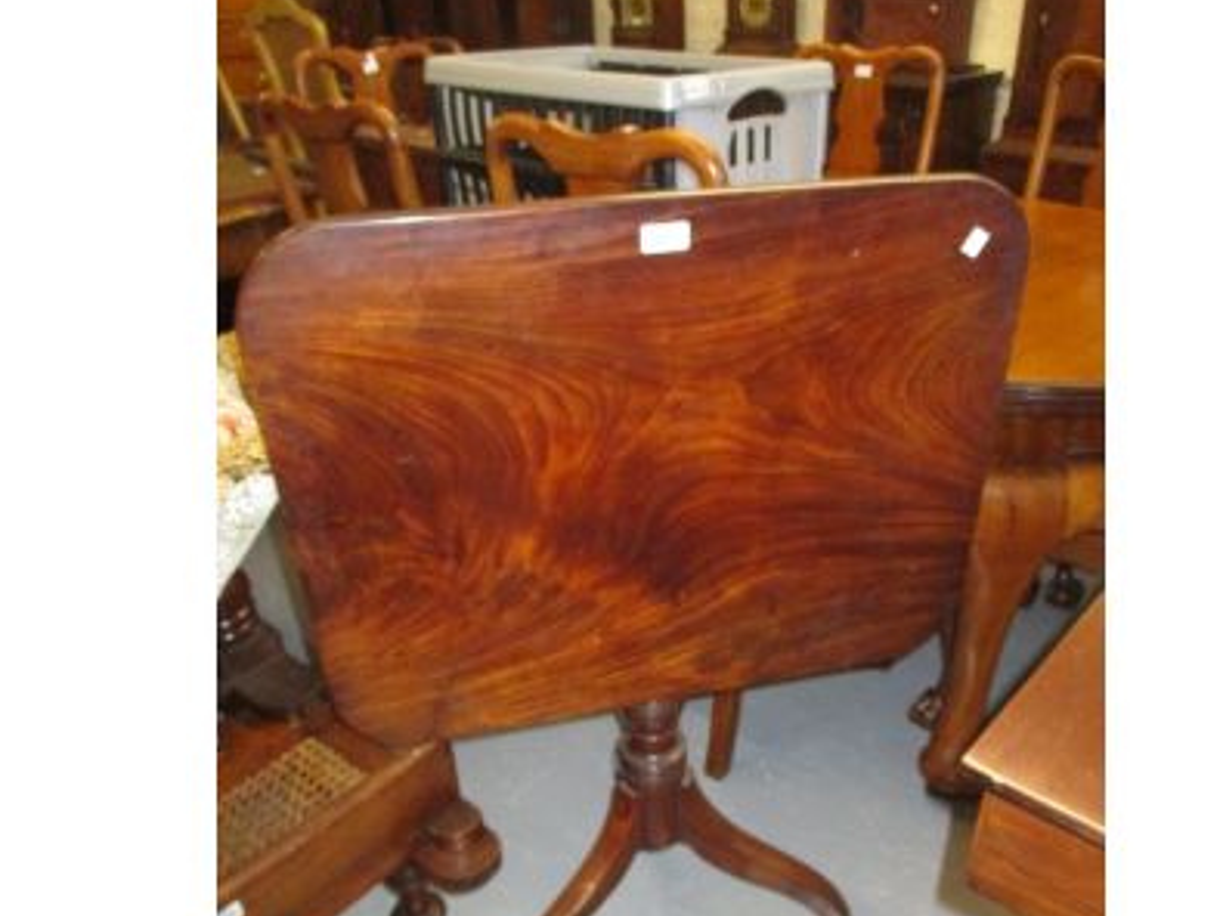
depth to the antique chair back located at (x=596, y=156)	164 centimetres.
